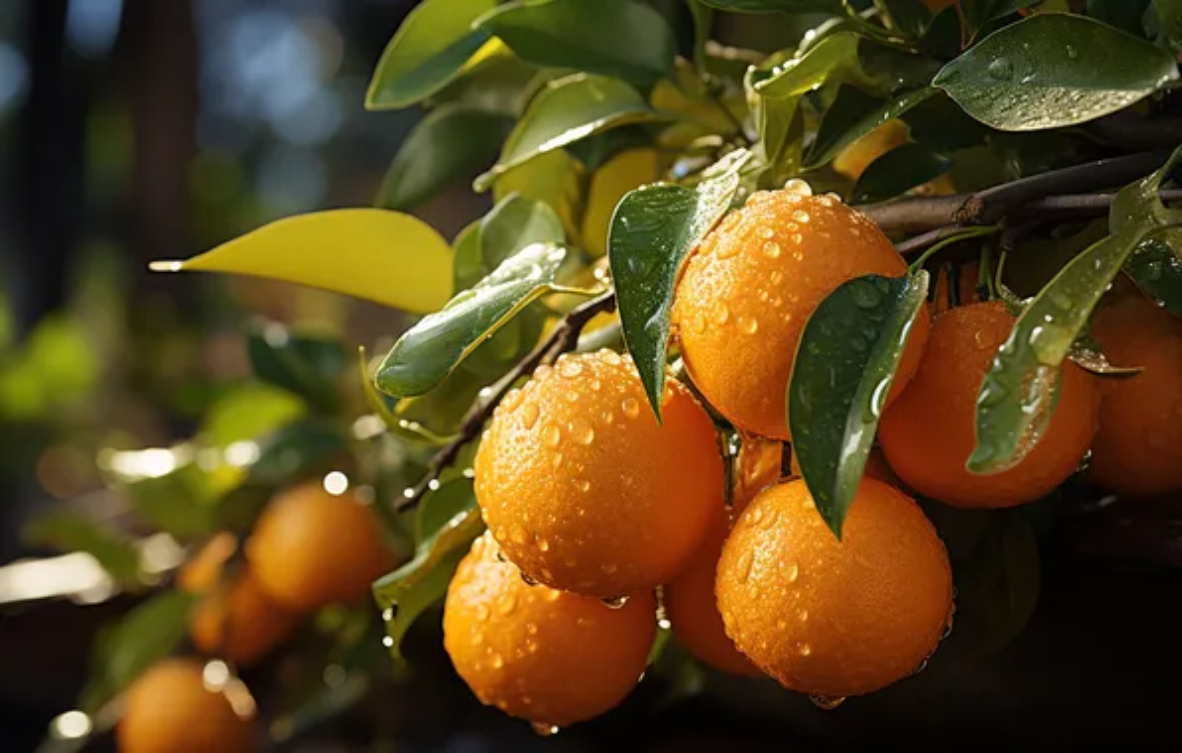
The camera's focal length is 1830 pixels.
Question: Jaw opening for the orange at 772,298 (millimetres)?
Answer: About 61 mm across.

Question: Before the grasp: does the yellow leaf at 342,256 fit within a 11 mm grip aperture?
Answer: no

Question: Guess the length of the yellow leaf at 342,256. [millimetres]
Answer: Around 94 mm, longest side.

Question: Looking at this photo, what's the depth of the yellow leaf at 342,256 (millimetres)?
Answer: 574 mm or so.

